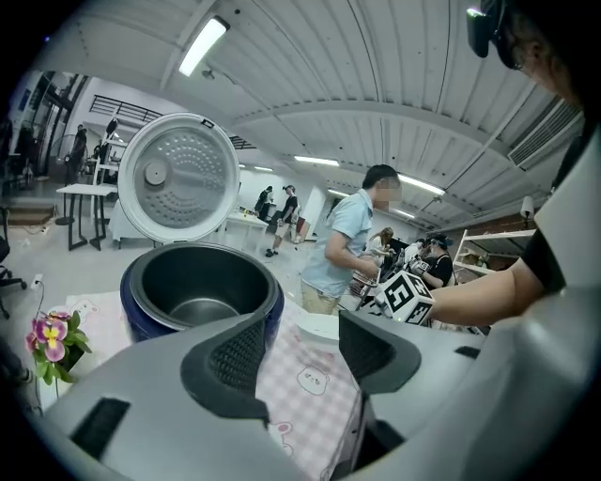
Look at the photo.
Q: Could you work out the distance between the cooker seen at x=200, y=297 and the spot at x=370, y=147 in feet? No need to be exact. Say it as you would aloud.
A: Eleven feet.
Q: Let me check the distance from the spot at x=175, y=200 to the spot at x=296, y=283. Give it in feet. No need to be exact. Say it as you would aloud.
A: Eight feet.
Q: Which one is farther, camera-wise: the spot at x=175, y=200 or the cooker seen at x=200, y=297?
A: The cooker seen at x=200, y=297.
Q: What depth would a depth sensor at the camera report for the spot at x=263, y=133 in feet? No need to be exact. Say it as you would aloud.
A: Ten feet.
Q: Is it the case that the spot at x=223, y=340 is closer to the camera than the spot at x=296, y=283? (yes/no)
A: Yes.
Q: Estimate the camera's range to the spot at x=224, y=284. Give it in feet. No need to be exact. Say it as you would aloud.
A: One foot.
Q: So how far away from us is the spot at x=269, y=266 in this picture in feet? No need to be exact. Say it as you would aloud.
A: Nine feet.
